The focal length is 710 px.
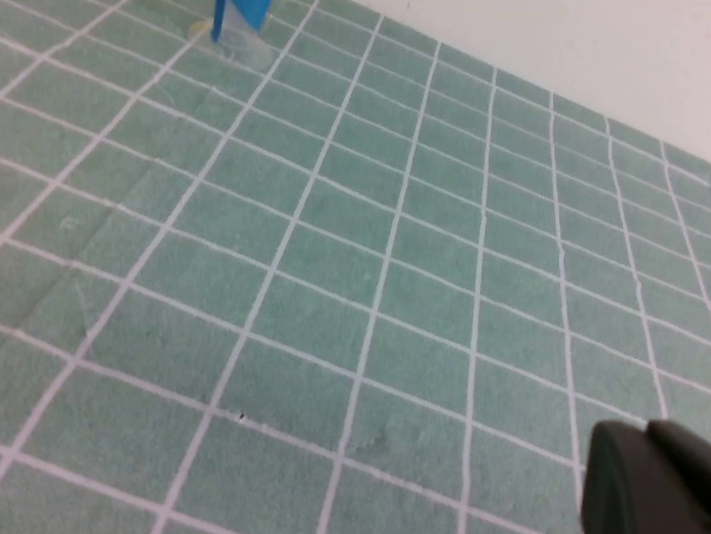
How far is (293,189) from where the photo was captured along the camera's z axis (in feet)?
1.203

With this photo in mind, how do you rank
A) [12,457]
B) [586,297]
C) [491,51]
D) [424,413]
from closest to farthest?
1. [12,457]
2. [424,413]
3. [586,297]
4. [491,51]

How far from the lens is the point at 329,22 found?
20.91 inches

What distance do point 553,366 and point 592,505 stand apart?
23.8cm

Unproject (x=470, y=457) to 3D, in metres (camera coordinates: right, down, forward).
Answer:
(0.045, 0.075, 0.280)

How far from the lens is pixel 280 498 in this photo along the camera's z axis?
0.236 meters

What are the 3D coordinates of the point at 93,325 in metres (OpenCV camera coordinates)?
(-0.095, 0.021, 0.259)

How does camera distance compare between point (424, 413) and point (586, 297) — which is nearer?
point (424, 413)

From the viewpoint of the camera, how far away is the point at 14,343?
0.241 meters

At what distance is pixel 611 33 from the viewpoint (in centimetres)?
56.4

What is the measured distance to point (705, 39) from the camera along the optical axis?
55.6 cm

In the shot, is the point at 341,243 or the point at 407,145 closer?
the point at 341,243

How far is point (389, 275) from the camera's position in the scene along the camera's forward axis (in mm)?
345

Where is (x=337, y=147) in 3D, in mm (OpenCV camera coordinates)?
(-11, -69, 412)

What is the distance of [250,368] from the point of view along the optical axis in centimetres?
27.0

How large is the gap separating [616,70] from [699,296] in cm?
22.3

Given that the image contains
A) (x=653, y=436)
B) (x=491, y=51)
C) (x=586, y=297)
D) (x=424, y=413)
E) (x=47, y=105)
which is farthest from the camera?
(x=491, y=51)

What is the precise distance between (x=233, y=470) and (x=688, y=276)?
1.124ft

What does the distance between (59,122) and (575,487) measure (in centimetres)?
27.9

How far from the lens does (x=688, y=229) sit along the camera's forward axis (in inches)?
20.02

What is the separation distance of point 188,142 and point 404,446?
19.0cm

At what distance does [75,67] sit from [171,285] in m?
0.155
